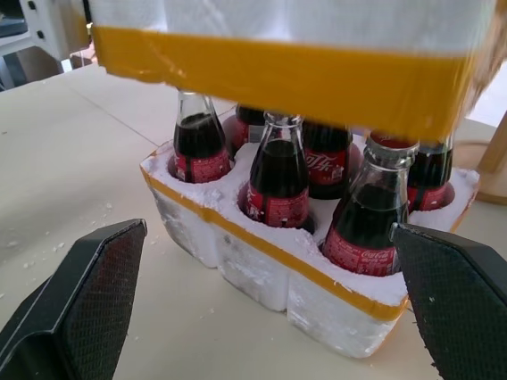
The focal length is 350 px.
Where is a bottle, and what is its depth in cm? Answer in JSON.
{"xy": [359, 245], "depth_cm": 22.4}
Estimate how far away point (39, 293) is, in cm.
6.3
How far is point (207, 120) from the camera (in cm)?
30.6
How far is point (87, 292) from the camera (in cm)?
6.5
